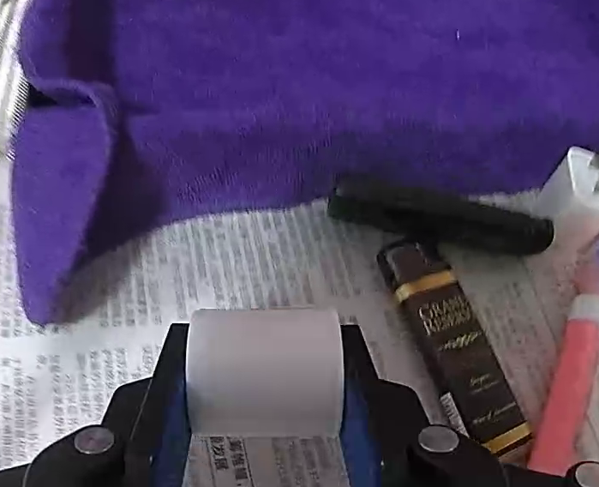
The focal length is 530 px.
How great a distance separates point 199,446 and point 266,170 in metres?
0.09

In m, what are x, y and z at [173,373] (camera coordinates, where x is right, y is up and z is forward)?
(-0.024, -0.025, 0.096)

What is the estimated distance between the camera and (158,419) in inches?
3.20

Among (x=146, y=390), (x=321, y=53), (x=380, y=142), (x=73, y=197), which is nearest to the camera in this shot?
(x=146, y=390)

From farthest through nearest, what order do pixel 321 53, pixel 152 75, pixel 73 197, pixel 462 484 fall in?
pixel 321 53 → pixel 152 75 → pixel 73 197 → pixel 462 484

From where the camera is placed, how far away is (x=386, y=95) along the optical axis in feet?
0.70

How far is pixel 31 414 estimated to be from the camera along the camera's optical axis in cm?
13.0

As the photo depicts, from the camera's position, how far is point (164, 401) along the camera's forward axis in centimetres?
8.7

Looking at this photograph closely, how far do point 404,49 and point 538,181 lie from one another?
8.9cm

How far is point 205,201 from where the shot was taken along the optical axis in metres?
0.17

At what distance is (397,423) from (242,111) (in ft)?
0.33

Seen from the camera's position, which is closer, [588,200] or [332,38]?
[588,200]

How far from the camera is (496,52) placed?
248 mm

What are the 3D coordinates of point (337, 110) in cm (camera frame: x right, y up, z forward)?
(1.2, 4.1, 15.8)

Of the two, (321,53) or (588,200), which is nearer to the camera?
(588,200)

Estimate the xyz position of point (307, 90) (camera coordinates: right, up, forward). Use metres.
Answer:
(0.004, 0.062, 0.208)

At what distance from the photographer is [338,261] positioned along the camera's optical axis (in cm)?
17.4

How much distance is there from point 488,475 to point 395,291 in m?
0.10

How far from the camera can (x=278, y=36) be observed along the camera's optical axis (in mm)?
225

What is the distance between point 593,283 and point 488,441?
0.07 m

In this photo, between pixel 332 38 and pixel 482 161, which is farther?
pixel 332 38

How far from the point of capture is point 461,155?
0.18 metres

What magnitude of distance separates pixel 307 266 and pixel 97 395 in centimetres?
7.7
